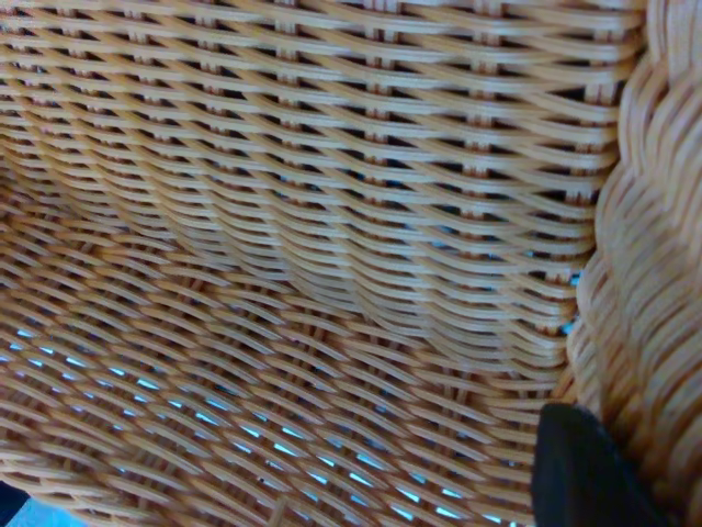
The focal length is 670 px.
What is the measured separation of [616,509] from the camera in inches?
3.51

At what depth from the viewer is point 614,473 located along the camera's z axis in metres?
0.10

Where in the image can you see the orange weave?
(306, 240)
